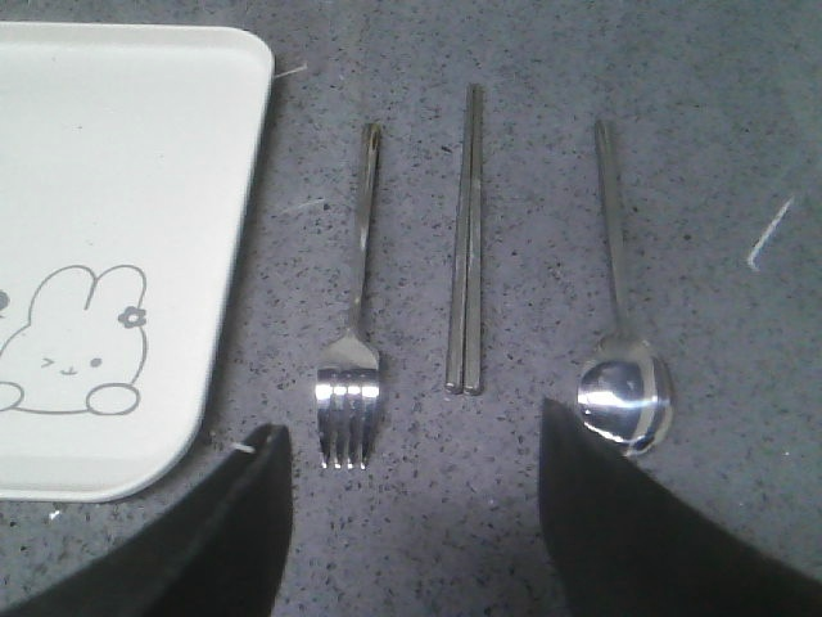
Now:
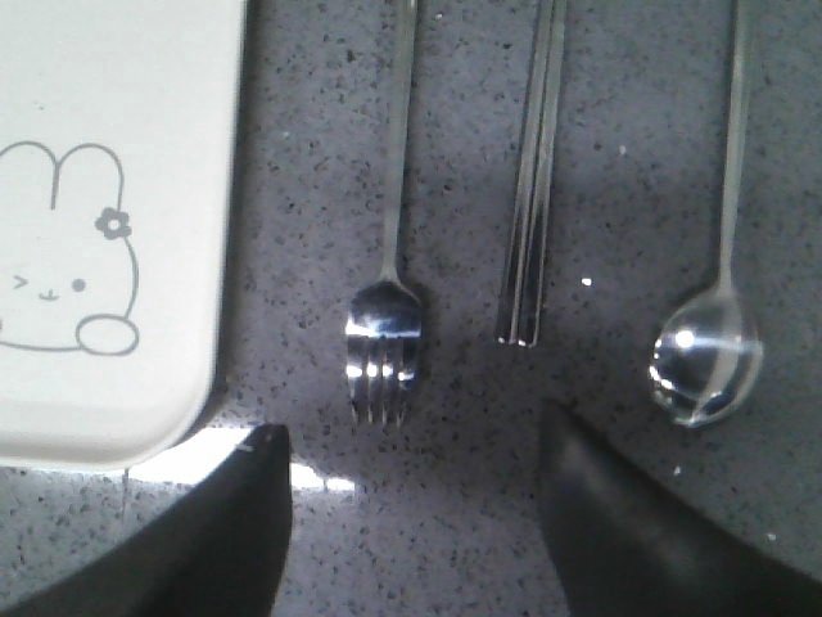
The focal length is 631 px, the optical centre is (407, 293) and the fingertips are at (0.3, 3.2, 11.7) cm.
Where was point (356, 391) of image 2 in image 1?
[324, 433]
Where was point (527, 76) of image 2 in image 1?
[456, 212]
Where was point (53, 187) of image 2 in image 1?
[89, 294]
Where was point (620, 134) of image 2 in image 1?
[531, 245]
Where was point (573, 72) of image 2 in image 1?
[490, 210]
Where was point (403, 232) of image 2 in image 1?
[366, 314]
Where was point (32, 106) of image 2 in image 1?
[84, 243]
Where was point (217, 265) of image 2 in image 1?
[212, 341]
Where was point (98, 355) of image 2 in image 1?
[103, 415]
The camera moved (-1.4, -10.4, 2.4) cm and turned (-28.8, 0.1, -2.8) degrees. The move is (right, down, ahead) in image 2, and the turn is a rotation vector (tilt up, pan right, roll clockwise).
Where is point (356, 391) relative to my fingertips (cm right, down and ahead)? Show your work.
Match in image 1: (324, 433)
Lens distortion: small
Corrected for the turn = (324, 433) rotated by (28.8, -0.1, 2.8) degrees = (322, 104)
Parallax in y = 104 - 391 = -287 px
Pixels from centre = 104 - 293 = -189 px
Depth = (focal length * move down - pixels from centre * move ahead) / parallax = (631 * (-10.4) - (-189) * 2.4) / (-287) = (-6562.4 - (-453.6)) / (-287) = -6108.8 / (-287) = 21.3 cm
Right of the camera = (x - centre x) * depth / focal length = (356 - 407) * 21.3 / 631 = -1.7 cm
Down from the camera = (y - centre y) * depth / focal length = (391 - 293) * 21.3 / 631 = 3.3 cm
Offset = (right, down, depth) - fingertips = (-1.7, 3.3, 21.3) - (0.3, 3.2, 11.7) = (-2.0, 0.1, 9.6) cm
Between the fingers? no
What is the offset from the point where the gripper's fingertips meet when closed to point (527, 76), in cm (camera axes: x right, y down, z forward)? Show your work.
Match in image 1: (456, 212)
Lens distortion: small
Corrected for the turn = (456, 212) rotated by (28.8, -0.1, 2.8) degrees = (480, -164)
Parallax in y = -164 - 76 = -240 px
Pixels from centre = -164 - 293 = -457 px
Depth = (focal length * move down - pixels from centre * move ahead) / parallax = (631 * (-10.4) - (-457) * 2.4) / (-240) = (-6562.4 - (-1096.8)) / (-240) = -5465.6 / (-240) = 22.8 cm
Right of the camera = (x - centre x) * depth / focal length = (527 - 407) * 22.8 / 631 = 4.3 cm
Down from the camera = (y - centre y) * depth / focal length = (76 - 293) * 22.8 / 631 = -7.8 cm
Offset = (right, down, depth) - fingertips = (4.3, -7.8, 22.8) - (0.3, 3.2, 11.7) = (4.0, -11.0, 11.1) cm
Between the fingers? no
